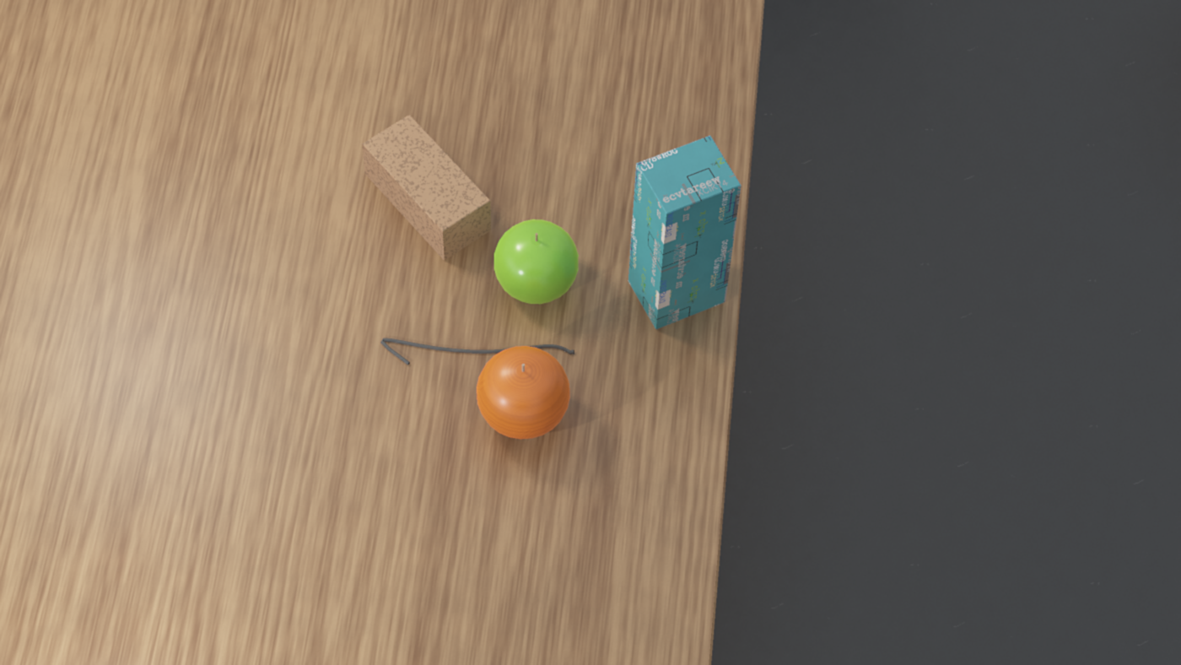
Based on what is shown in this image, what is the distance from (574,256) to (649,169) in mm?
153

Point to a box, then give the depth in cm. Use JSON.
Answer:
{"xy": [682, 231], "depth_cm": 210.9}

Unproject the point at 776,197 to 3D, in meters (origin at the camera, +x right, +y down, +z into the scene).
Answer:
(0.244, -0.177, 3.140)

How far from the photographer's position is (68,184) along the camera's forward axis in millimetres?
2306

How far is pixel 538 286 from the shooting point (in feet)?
7.21

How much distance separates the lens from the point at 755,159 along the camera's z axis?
317.1 centimetres

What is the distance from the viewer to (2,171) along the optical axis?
7.584ft

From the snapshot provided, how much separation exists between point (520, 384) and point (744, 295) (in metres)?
0.98

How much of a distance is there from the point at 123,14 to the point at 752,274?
0.98 meters

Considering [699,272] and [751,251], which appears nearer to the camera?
[699,272]

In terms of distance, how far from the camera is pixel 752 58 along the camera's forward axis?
2.40m

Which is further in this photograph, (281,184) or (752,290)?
(752,290)

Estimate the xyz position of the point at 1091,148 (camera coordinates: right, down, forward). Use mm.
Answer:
(668, -246, 3194)

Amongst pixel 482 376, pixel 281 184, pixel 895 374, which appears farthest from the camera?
pixel 895 374

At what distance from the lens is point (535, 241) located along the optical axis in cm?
219.7

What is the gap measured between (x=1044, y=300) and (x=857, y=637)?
21.39 inches

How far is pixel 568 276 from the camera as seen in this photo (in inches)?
86.96

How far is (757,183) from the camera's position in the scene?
3151 mm
